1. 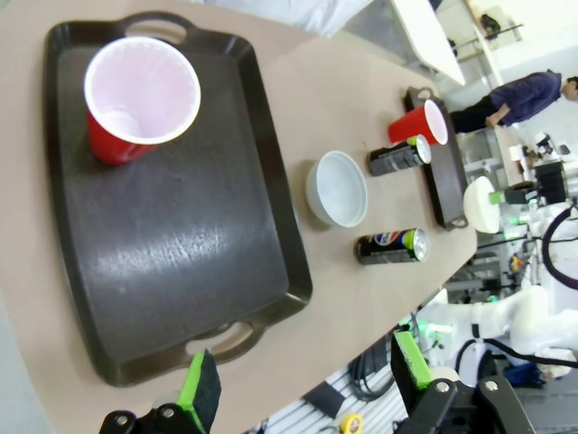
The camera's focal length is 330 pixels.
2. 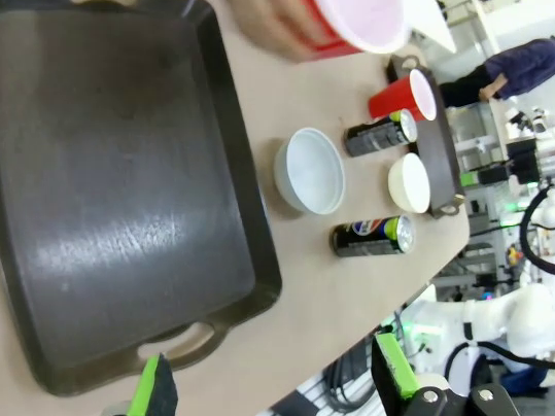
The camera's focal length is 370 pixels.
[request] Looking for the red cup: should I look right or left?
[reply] Right.
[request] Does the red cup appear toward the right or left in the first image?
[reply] Right.
